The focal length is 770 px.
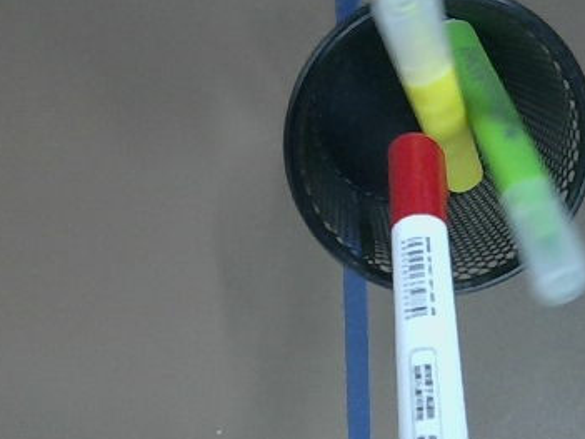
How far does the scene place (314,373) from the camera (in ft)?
1.12

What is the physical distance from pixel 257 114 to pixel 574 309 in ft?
0.53

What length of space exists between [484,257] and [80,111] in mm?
173

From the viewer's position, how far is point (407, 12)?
0.20m

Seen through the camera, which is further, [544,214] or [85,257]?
[85,257]

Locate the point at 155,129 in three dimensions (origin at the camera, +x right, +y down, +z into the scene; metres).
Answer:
(-0.054, -0.036, 0.318)

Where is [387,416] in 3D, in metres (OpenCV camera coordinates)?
(0.043, 0.088, 0.345)

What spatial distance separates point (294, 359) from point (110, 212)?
0.10 meters

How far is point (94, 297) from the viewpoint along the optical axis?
339 mm

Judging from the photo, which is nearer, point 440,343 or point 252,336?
point 440,343

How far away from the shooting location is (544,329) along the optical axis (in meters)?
0.33

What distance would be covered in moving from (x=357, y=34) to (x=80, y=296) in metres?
0.18

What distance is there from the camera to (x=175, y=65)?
12.25 inches

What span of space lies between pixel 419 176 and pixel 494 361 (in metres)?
0.16

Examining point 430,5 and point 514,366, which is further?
point 514,366

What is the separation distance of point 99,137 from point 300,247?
9.2cm

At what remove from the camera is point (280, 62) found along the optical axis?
30.8 cm

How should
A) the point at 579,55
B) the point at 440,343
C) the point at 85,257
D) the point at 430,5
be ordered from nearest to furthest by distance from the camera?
the point at 440,343, the point at 430,5, the point at 579,55, the point at 85,257

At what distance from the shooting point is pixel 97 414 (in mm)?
353

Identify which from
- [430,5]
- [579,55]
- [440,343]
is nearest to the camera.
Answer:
[440,343]

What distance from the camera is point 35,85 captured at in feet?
1.04

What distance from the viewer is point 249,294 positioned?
1.097 ft

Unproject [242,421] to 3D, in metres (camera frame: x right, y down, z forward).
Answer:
(-0.022, 0.090, 0.350)
